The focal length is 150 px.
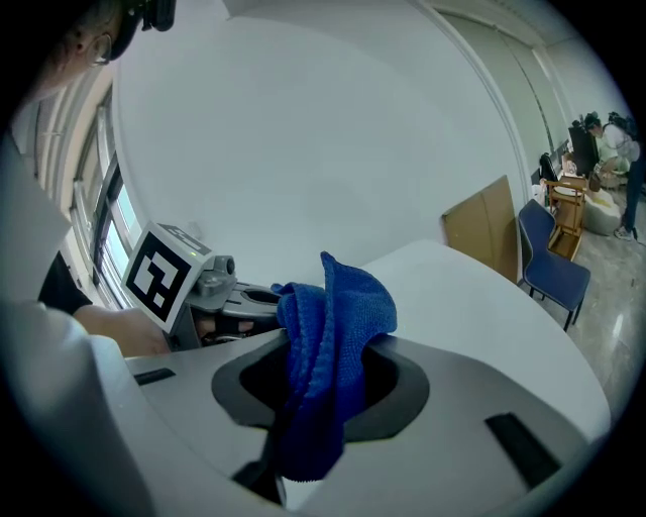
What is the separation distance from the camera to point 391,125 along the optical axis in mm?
484

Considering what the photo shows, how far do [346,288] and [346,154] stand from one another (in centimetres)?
59.7

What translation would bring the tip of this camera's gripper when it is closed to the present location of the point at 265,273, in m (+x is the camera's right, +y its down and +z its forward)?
(-0.263, 0.035, 0.578)

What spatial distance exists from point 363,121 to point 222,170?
615 mm

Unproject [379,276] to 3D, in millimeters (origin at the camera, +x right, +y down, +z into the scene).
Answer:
(166, 65, 438)

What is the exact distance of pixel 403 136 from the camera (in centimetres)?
49.8

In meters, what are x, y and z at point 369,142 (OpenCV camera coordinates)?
(0.184, -0.443, 0.512)

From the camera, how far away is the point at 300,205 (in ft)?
1.93

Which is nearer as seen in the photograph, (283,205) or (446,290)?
(446,290)

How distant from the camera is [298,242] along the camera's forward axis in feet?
2.10

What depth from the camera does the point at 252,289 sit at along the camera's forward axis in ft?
0.58

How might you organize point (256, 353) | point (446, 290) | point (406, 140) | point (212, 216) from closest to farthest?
point (256, 353) < point (446, 290) < point (406, 140) < point (212, 216)

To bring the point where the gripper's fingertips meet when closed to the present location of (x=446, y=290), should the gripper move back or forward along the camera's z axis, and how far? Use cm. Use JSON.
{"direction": "forward", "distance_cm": 14.6}

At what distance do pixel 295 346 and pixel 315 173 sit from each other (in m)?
0.60

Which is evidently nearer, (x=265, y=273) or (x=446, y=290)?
(x=446, y=290)

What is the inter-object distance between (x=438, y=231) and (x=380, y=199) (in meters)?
0.35

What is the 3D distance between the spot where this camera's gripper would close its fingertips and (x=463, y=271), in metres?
0.34

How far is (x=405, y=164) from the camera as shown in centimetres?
53.7

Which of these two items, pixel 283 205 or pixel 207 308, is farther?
pixel 283 205

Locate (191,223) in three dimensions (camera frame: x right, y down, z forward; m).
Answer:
(-0.642, -0.149, 0.594)

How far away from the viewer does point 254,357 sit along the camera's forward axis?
0.208 ft

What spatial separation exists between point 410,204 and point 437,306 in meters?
0.50

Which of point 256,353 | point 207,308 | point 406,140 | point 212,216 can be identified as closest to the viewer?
point 256,353

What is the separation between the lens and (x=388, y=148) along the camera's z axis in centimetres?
51.8

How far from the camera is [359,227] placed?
624 millimetres

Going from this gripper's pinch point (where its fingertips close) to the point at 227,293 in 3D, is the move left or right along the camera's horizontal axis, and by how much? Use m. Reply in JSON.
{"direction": "left", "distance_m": 0.089}

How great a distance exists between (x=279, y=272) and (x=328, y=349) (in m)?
0.64
